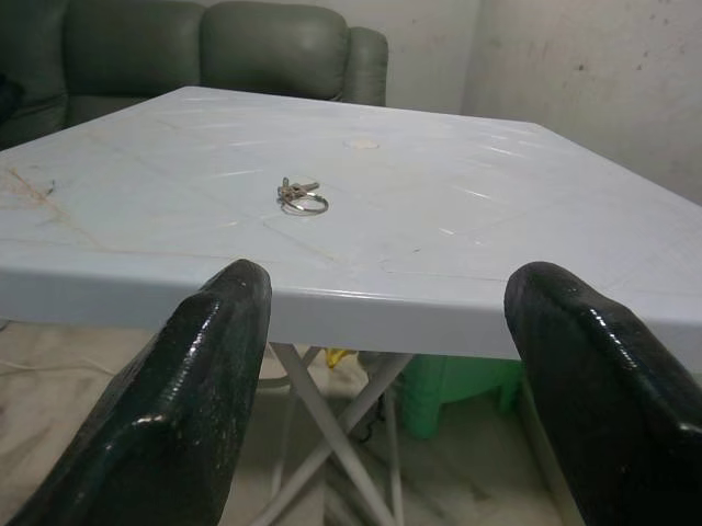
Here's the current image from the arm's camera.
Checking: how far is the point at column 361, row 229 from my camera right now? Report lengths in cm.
36.4 centimeters.
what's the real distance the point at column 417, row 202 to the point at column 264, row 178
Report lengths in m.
0.156 meters.
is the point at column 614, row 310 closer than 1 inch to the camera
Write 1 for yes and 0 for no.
0
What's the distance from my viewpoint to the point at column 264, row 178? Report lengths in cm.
45.6 centimeters.
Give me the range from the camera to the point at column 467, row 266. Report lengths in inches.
12.7 inches.
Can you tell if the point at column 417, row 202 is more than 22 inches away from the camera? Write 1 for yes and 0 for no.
0
